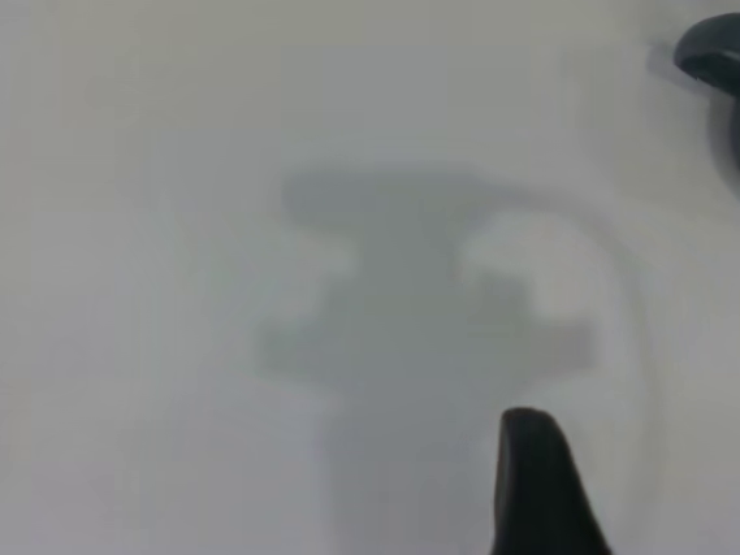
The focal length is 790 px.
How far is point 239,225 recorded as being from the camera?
42.6 centimetres

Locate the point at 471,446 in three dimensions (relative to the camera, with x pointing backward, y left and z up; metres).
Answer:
(-0.414, -0.053, -0.088)

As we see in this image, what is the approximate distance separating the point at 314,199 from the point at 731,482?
256 millimetres

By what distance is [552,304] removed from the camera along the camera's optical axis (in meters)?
0.410

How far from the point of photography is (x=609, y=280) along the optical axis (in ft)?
1.336

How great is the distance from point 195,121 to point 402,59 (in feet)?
0.376

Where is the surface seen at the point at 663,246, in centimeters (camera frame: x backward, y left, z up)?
(-40.4, -14.8, 1.6)

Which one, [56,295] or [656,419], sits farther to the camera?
[56,295]

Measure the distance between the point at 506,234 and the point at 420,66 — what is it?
0.323 ft

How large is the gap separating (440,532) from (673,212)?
0.666 ft

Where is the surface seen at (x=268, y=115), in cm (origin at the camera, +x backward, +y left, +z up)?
(-42.4, 5.4, 8.6)

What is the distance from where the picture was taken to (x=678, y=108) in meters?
0.404

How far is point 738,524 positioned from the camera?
15.77 inches

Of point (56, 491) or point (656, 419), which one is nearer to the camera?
point (656, 419)

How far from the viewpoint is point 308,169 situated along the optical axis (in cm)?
42.2

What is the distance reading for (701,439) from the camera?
0.403m

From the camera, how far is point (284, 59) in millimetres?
424

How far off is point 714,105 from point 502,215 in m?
0.117

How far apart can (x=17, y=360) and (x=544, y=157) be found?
0.991 ft

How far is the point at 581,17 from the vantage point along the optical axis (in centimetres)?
40.9
